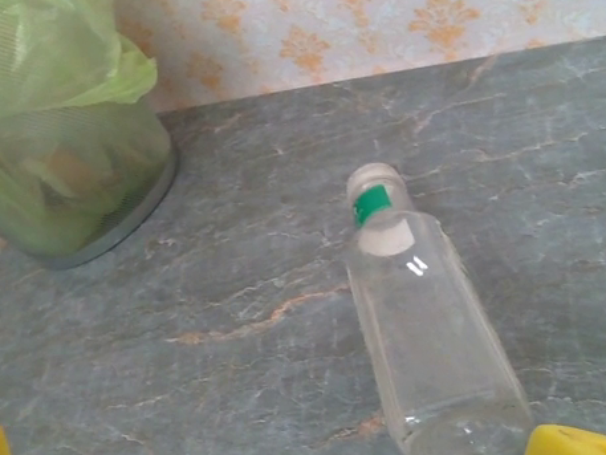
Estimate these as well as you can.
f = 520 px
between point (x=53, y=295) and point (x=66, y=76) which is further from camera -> point (x=53, y=295)
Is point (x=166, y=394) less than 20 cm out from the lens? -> no
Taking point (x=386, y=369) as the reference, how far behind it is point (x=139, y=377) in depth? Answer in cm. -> ~15 cm
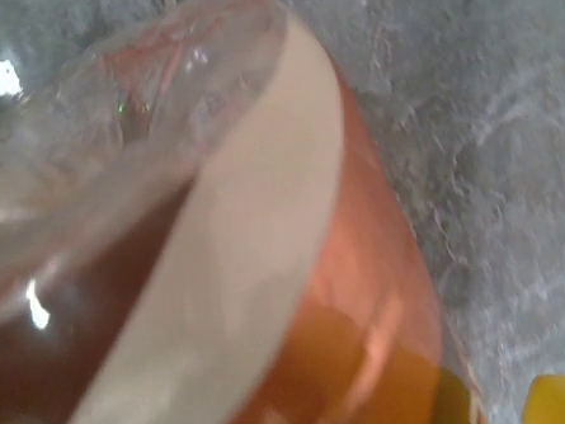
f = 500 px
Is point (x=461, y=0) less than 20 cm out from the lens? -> yes
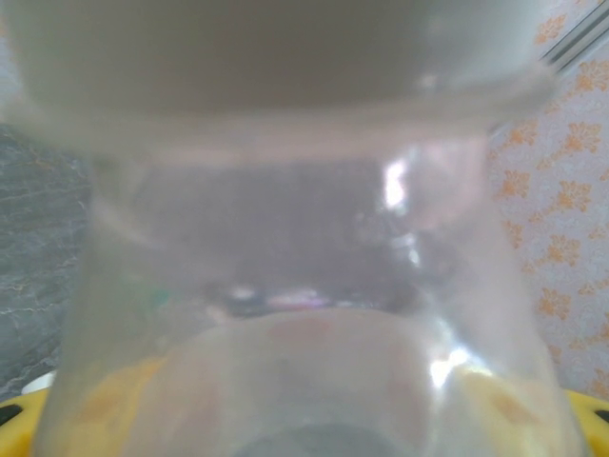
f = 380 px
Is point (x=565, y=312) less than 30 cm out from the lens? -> no
